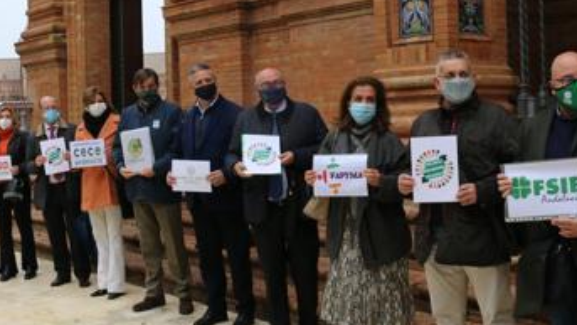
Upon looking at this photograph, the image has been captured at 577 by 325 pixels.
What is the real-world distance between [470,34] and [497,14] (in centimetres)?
35

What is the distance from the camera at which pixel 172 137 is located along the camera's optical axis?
7.62 metres

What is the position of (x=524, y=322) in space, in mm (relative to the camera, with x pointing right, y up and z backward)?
(1649, -1126, -5755)

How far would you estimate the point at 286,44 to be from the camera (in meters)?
10.5

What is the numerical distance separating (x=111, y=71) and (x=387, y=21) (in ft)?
25.6

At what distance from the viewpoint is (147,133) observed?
295 inches

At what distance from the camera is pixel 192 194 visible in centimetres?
710

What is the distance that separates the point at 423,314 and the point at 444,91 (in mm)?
2214

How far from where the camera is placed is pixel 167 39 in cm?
1248

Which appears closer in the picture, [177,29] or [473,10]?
[473,10]

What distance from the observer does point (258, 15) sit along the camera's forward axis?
10990mm

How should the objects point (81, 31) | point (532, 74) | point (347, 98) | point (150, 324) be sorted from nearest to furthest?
point (347, 98)
point (150, 324)
point (532, 74)
point (81, 31)

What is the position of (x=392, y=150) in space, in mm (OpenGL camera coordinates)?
(694, 78, -5425)

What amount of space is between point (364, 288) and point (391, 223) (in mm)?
478

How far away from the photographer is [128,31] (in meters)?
15.1

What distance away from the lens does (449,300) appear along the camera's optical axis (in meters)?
4.99

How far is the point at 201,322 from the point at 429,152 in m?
3.19

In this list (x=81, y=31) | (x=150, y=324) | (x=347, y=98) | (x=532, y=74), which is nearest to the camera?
(x=347, y=98)

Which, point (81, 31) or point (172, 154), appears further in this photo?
point (81, 31)

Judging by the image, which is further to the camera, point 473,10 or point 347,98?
point 473,10

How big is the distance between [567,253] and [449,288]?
3.01 ft

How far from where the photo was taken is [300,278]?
636cm

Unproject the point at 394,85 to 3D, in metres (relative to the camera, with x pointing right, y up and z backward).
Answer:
(1.03, 0.75, -7.90)
